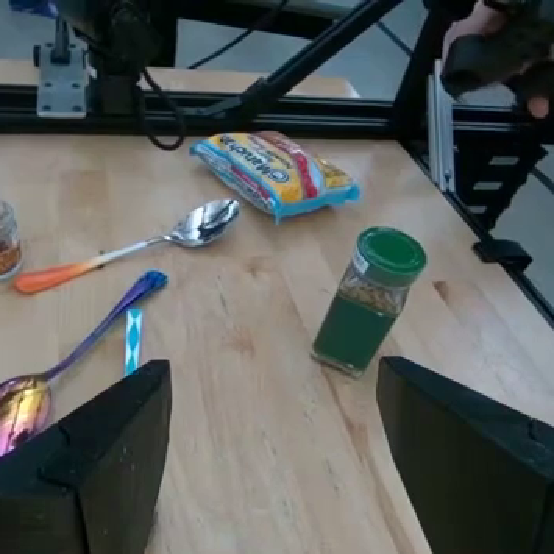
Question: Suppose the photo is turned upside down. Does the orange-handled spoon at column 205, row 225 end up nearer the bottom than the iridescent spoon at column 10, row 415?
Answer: yes

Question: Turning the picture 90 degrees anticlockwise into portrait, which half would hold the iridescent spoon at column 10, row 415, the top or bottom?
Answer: bottom

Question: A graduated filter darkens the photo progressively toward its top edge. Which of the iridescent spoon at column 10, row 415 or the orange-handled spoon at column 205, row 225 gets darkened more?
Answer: the orange-handled spoon

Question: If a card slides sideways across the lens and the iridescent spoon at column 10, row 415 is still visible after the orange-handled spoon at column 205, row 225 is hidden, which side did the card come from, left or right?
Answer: right

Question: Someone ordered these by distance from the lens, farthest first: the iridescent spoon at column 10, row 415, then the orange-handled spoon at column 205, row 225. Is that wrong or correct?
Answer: wrong

